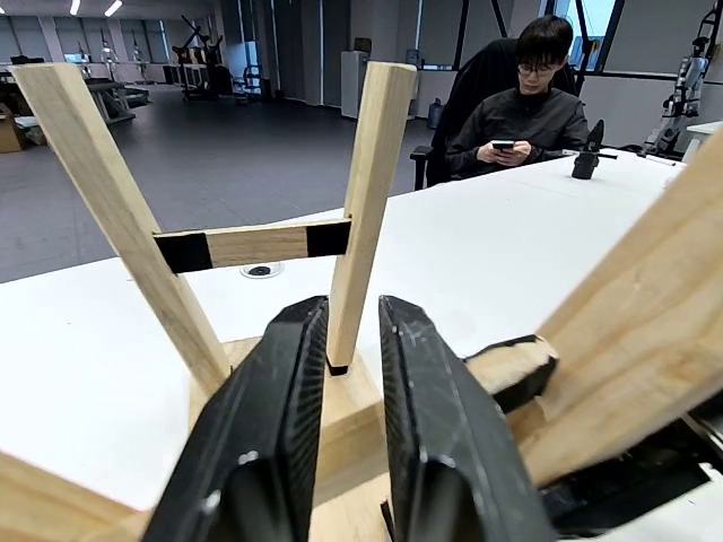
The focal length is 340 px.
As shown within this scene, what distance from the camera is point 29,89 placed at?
5.32 inches

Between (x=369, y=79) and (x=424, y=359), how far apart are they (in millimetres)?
153

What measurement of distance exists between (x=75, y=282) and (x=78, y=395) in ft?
0.651

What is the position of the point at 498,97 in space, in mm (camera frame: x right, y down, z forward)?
(566, -780, 1405)

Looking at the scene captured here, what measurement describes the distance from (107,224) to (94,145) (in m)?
0.036

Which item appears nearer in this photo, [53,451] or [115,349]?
[53,451]

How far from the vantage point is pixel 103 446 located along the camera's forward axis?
0.246 m

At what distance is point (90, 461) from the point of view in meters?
0.237

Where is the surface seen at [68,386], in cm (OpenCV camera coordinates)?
(-24.5, 8.3, 28.8)

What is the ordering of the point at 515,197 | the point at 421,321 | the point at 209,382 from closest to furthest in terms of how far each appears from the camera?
the point at 421,321, the point at 209,382, the point at 515,197

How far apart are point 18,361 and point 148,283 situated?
0.236 m

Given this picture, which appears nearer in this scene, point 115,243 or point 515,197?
point 115,243

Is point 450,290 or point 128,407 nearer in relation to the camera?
point 128,407

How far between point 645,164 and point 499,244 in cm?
88.4

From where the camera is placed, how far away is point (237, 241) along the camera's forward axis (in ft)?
0.663

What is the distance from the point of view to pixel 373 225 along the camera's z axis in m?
0.206

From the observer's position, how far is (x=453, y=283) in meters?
0.445

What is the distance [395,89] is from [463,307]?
0.950ft

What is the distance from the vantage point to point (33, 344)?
325mm

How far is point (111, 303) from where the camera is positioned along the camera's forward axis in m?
0.384

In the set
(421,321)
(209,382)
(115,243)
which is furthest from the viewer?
(209,382)

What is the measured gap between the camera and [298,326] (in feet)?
0.247

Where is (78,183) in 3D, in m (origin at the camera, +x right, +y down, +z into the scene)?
(-0.127, -0.047, 0.155)
